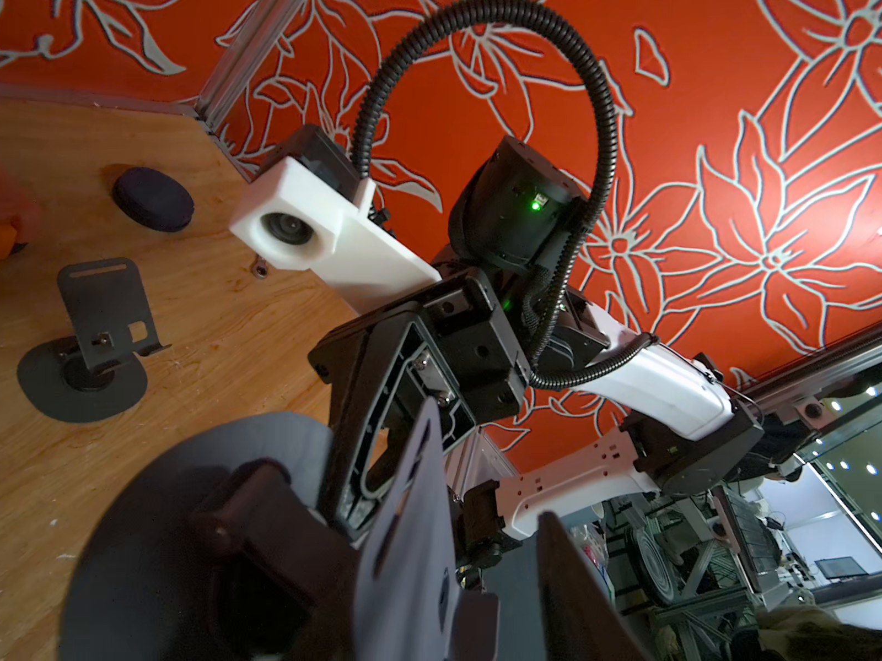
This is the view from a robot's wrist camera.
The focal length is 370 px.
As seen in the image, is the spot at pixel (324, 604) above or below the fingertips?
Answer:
below
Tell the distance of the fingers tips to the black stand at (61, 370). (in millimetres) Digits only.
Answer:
435
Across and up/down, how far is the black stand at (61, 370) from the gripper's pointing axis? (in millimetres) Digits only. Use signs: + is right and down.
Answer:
(-364, 100)
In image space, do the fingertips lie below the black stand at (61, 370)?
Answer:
yes
